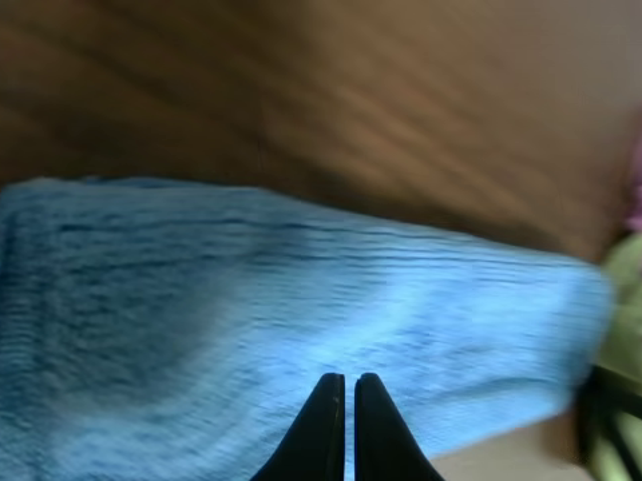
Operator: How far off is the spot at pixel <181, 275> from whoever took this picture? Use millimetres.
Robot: Around 130 mm.
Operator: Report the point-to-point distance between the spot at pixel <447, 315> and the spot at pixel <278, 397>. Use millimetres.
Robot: Around 89 mm.
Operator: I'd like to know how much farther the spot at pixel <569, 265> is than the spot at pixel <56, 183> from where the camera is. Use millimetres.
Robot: Around 120 mm.
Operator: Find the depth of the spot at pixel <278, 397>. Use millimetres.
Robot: Around 158 mm.
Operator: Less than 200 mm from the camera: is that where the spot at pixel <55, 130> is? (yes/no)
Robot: Yes.
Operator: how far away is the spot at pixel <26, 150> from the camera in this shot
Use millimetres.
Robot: Around 110 mm.
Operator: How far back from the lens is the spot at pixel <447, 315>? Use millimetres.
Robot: Around 202 mm.
